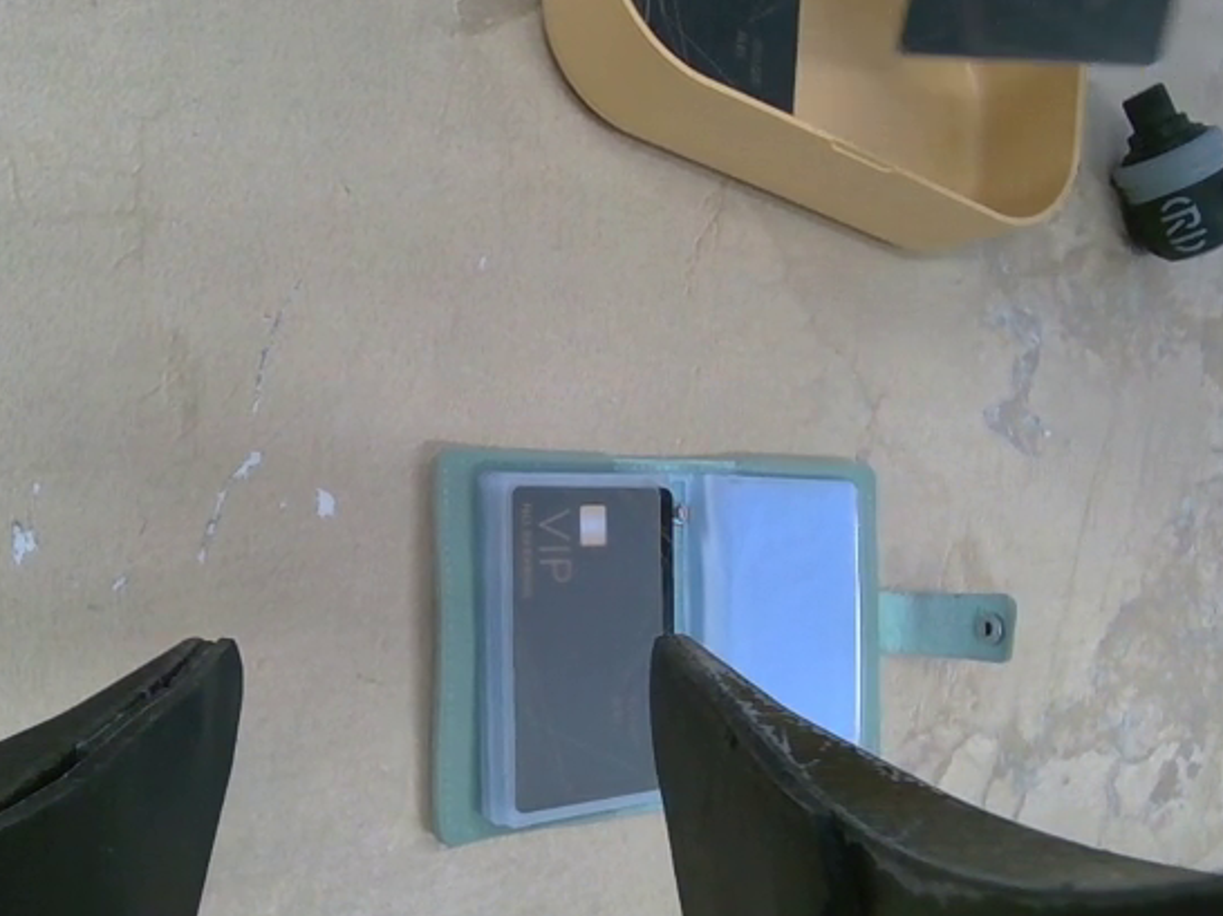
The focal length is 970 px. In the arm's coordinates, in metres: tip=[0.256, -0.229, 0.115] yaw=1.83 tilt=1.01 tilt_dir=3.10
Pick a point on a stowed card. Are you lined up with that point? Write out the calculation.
Stowed card: pixel (581, 650)
Going straight down, the gripper lands at: (281, 638)
Gap right in the picture: about 0.078 m
Gap up in the picture: about -0.003 m
Picture right, in the arm's axes = (cos(yaw), sin(yaw)) = (cos(1.83), sin(1.83)) = (-0.256, 0.967)
Picture up, in the arm's axes = (-sin(yaw), cos(yaw)) = (-0.967, -0.256)
Move = gap right * picture right + gap up * picture up = 0.078 * (-0.256, 0.967) + (-0.003) * (-0.967, -0.256) = (-0.017, 0.076) m
New position = tip + move = (0.256, -0.229) + (-0.017, 0.076) = (0.239, -0.153) m
Length of the move = sqrt((-0.017)^2 + 0.076^2) = 0.078 m
Lined up (within 0.02 m)? 0.078 >= 0.02, so no
